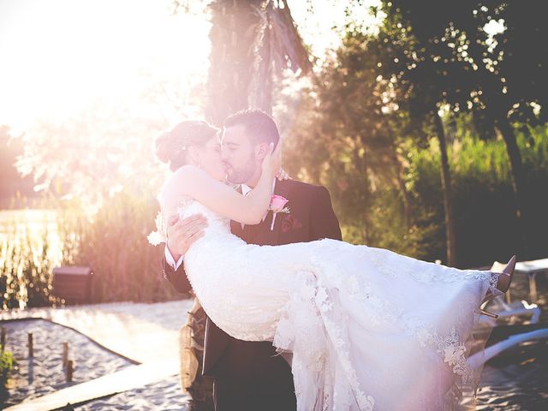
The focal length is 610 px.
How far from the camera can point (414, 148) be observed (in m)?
16.2

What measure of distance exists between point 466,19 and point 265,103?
495 centimetres

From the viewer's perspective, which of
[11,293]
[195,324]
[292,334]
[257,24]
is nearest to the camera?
[292,334]

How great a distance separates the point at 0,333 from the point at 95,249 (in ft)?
14.0

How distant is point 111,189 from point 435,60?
34.7 ft

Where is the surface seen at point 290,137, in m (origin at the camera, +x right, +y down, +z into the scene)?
(0.44, -1.78, 15.91)

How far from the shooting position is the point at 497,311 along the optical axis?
8.45 metres

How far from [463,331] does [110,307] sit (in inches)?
460

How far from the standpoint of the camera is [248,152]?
11.8ft

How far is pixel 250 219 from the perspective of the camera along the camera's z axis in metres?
3.33

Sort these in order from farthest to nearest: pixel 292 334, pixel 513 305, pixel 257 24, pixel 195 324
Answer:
pixel 513 305 → pixel 257 24 → pixel 195 324 → pixel 292 334

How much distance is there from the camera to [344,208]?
15781 millimetres

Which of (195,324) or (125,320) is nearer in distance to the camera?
(195,324)

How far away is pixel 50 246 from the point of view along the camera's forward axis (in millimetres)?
14664

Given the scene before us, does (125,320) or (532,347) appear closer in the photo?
(532,347)

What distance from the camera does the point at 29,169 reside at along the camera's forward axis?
62.6 ft

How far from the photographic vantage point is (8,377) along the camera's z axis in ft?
26.6

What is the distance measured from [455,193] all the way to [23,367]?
12395 millimetres

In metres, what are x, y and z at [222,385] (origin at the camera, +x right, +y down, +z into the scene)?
(-0.30, 1.06, 3.56)

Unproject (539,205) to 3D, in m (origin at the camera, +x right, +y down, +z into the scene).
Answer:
(7.80, 0.01, 17.92)

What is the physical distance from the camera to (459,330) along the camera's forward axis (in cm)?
278

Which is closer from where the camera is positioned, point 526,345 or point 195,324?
point 195,324

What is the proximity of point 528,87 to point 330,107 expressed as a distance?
552 centimetres
